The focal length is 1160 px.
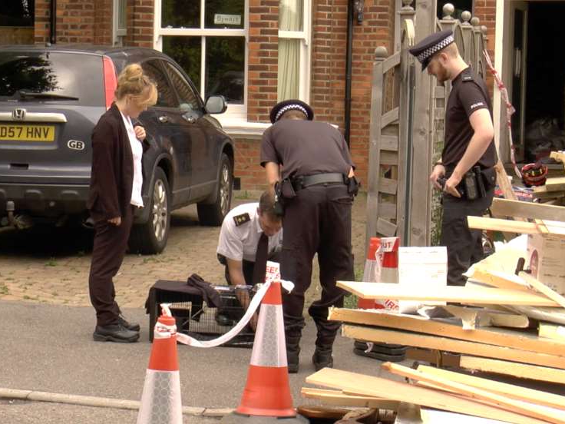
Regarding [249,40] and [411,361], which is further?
[249,40]

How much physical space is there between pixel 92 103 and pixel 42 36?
6.95 m

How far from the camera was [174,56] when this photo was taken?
15.6 m

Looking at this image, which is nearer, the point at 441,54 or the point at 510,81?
the point at 441,54

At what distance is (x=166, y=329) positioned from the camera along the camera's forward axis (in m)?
4.98

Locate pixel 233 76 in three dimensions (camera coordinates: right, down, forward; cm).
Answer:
(-65, -180, 1549)

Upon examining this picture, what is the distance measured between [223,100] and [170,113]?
85 centimetres

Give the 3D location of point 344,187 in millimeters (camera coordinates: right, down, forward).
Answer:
(365, -143, 6883)

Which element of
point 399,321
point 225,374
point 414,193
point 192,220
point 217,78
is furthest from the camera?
point 217,78

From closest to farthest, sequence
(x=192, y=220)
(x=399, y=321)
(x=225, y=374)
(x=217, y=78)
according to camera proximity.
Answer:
(x=399, y=321), (x=225, y=374), (x=192, y=220), (x=217, y=78)

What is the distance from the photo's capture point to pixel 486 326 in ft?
18.2

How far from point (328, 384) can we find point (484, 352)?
736 mm

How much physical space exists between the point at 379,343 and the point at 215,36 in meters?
8.80

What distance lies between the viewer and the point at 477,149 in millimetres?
7140

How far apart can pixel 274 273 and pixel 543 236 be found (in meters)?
1.38

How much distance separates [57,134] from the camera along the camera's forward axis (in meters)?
9.74

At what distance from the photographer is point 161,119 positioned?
34.7 feet

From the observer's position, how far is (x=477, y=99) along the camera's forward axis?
7241 millimetres

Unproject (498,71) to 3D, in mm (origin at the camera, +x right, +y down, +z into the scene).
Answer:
(2896, -1877, 15607)

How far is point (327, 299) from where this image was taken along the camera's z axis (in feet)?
23.0

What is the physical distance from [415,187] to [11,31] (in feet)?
35.4

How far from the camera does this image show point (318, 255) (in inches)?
275
